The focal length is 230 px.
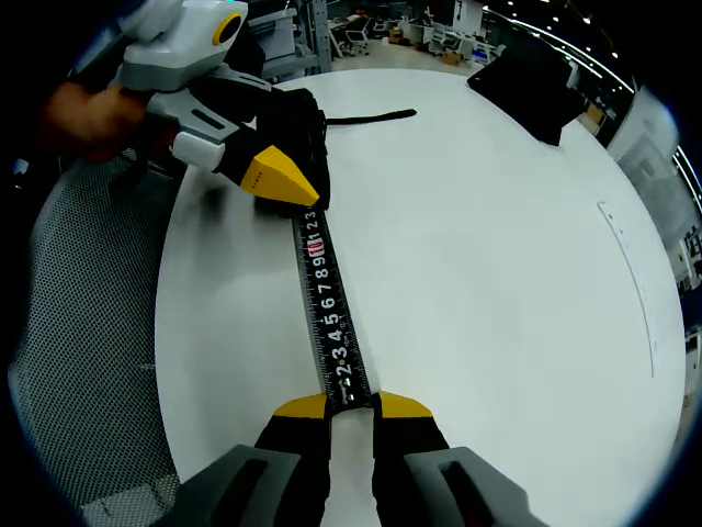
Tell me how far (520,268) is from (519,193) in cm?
9.5

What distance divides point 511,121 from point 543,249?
267 mm

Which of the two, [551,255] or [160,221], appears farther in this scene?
[160,221]

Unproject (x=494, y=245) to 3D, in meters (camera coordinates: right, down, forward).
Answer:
(0.115, -0.027, 0.165)

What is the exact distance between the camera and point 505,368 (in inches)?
5.07

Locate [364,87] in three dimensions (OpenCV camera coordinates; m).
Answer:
(0.018, -0.317, 0.290)

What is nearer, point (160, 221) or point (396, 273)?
point (396, 273)

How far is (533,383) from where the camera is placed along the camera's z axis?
0.122 meters

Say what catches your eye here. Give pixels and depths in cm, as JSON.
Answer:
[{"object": "blade", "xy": [328, 306], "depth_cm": 12.7}]

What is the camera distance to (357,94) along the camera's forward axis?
27.6 cm

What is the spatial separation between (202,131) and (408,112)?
25.7 cm

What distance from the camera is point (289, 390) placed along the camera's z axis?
0.130 m

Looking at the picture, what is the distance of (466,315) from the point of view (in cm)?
14.5

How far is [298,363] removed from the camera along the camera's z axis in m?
0.137

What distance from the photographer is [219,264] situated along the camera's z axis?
0.168m

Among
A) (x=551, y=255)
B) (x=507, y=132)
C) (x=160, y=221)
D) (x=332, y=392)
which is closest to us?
(x=332, y=392)

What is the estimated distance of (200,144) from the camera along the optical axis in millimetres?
99

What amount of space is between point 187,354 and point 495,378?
225 millimetres
